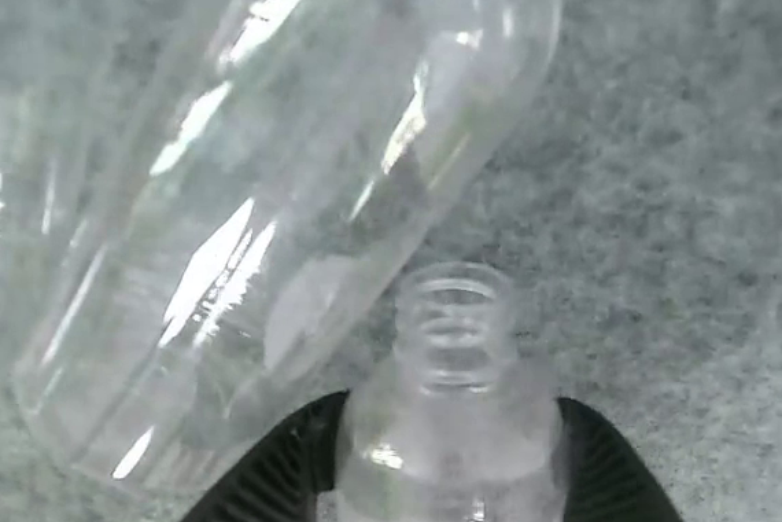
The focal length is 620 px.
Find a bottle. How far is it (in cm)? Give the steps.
Position in the image: (453, 473)
Endpoints: (338, 454), (563, 454)
Size in the image = 563 − 338 = 225 px
Real size ≈ 4.2 cm
Depth = focal length × real size ÷ size in the image = 620 × 4.2 ÷ 225 = 11.6 cm
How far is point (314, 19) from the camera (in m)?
0.102
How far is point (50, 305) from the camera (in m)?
0.130
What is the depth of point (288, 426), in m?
0.113
